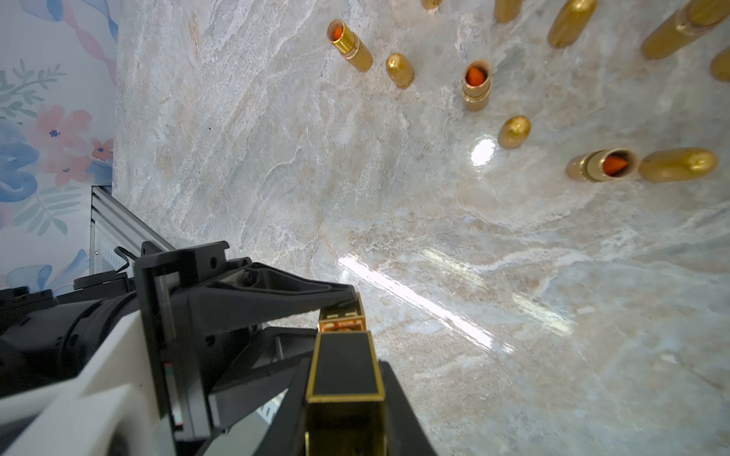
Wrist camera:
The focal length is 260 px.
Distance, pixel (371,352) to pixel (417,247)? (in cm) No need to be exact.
about 18 cm
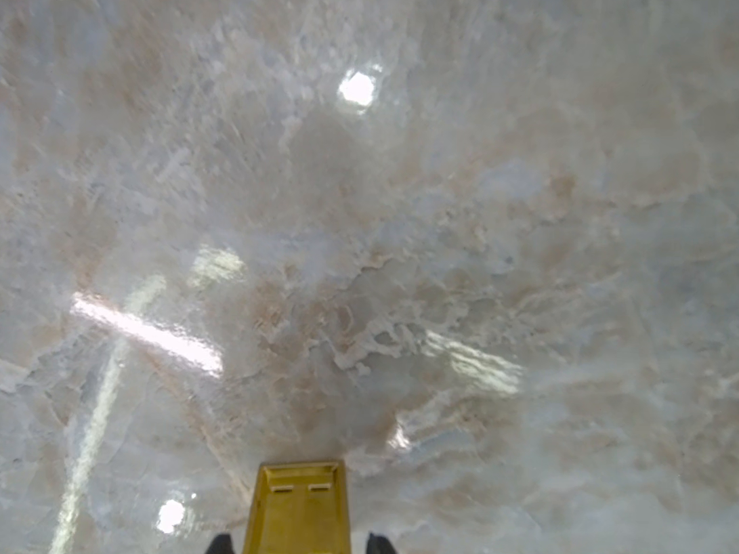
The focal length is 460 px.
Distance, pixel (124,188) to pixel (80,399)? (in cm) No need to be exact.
about 5 cm
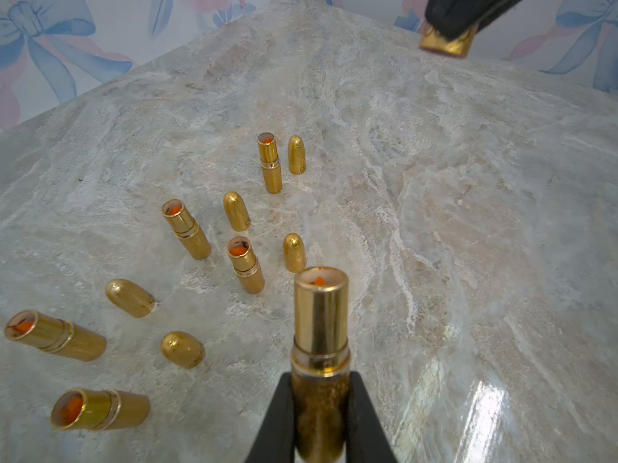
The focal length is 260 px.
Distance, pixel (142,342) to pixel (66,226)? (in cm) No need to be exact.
about 18 cm
